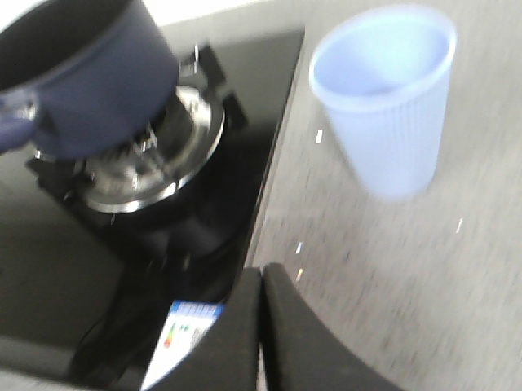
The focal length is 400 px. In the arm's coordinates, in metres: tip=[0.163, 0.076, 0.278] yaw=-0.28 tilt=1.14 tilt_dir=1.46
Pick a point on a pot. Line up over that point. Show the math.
Pot: at (82, 73)
Spot straight below the gripper: below the image
Error right in the image ≈ -0.140 m
Error up in the image ≈ 0.209 m
Image right, in the arm's axes = (cos(yaw), sin(yaw)) = (cos(-0.28), sin(-0.28)) = (0.961, -0.276)
Image up, in the arm's axes = (-sin(yaw), cos(yaw)) = (0.276, 0.961)
Move = error right × image right + error up × image up = -0.140 × (0.961, -0.276) + 0.209 × (0.276, 0.961) = (-0.077, 0.239) m
Target = tip + move = (0.163, 0.076) + (-0.077, 0.239) = (0.086, 0.315) m
Length of the move = √((-0.077)² + 0.239²) = 0.251 m
Lined up already (within 0.02 m)? 0.251 ≥ 0.02, so no
